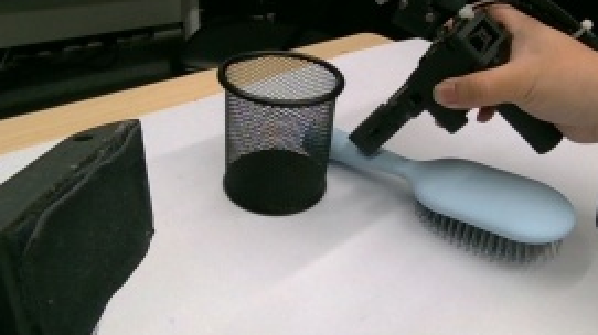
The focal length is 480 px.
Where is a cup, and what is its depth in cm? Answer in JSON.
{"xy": [283, 87], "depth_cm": 38.7}
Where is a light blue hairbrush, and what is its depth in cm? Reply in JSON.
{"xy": [502, 214], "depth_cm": 33.3}
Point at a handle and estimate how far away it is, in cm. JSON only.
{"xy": [537, 131], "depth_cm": 33.7}
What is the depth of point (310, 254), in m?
0.33
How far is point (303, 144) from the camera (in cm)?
33.4
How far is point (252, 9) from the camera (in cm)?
255.6
